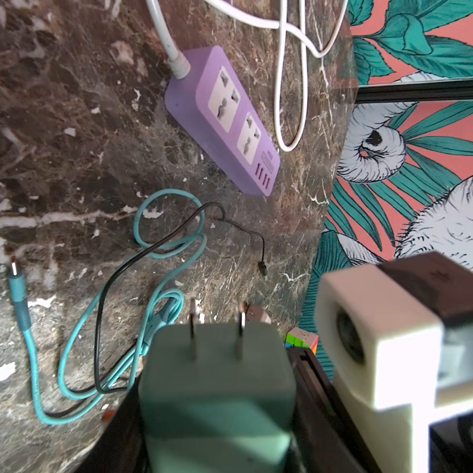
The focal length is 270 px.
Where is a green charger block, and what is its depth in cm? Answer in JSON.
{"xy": [216, 401], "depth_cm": 6.5}
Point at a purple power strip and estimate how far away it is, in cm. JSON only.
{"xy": [208, 102], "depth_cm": 19.4}
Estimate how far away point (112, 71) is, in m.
0.164
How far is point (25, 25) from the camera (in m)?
0.125
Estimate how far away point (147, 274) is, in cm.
22.0
